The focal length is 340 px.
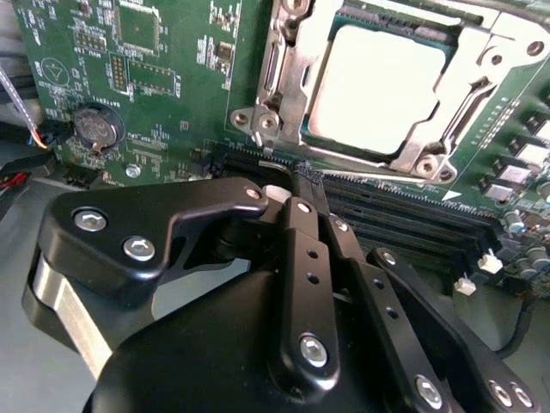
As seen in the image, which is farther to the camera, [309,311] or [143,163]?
[143,163]

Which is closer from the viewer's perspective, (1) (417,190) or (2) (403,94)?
(2) (403,94)

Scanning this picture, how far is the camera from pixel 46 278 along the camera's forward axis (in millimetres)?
75

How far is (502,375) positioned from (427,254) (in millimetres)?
101

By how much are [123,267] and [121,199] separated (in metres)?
0.023

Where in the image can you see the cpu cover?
(289, 87)

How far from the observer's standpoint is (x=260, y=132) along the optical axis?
146mm

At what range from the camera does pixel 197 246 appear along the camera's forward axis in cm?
10.4

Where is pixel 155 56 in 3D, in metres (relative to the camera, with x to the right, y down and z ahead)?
(-0.048, -0.060, 0.136)

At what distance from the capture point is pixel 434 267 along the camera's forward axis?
0.616 ft

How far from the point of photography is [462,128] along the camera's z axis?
131mm

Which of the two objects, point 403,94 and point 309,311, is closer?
point 309,311

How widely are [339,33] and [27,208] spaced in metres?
0.168

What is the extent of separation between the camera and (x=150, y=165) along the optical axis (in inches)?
6.92

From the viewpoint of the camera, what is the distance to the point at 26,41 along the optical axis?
0.141m

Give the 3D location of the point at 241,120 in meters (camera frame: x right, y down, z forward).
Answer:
(-0.014, -0.037, 0.150)

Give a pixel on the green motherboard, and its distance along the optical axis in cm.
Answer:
[171,87], 14.4 cm

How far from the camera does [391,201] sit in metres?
0.163

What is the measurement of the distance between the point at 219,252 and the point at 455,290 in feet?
0.488
